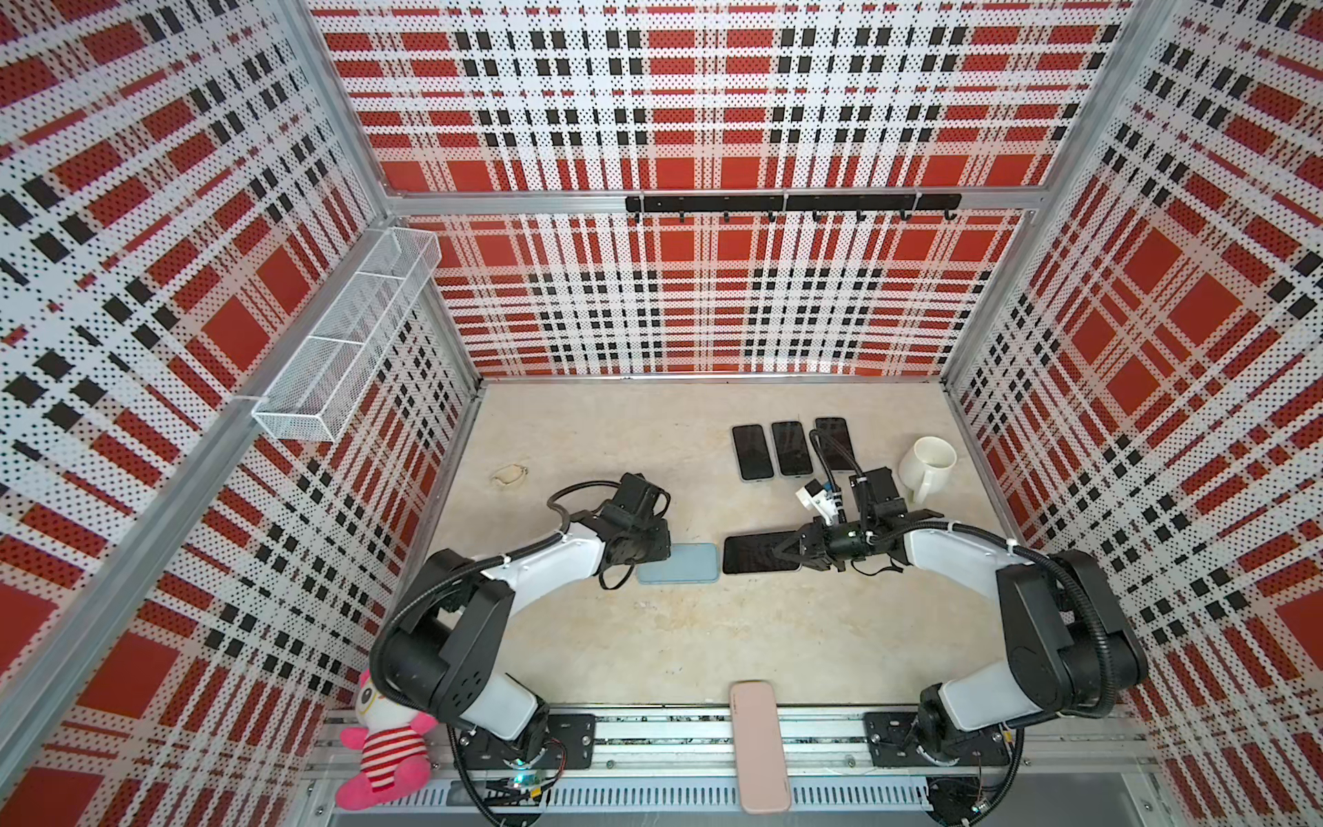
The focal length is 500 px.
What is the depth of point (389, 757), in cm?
68.6
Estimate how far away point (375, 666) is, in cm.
43.6
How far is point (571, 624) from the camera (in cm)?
86.9
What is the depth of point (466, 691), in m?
0.455
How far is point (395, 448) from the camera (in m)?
0.970
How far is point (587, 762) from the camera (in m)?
0.729
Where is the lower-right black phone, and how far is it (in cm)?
(794, 458), 106.7 cm
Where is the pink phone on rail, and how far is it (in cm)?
(762, 766), 71.1 cm
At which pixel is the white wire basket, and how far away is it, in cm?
(318, 384), 70.8 cm
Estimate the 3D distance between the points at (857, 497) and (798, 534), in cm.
11.5
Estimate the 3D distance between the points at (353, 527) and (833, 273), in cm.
102.2
